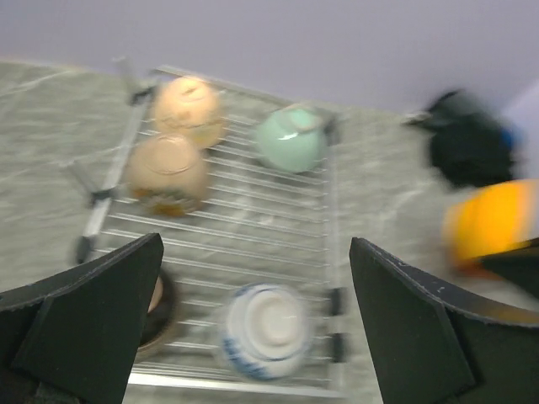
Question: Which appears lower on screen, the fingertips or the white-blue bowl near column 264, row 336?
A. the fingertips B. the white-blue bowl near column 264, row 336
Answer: B

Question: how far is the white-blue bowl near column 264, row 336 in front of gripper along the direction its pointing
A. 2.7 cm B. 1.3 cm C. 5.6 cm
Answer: A

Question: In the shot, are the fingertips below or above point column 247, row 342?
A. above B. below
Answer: A

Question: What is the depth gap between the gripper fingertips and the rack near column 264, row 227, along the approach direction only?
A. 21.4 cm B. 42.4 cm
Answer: A

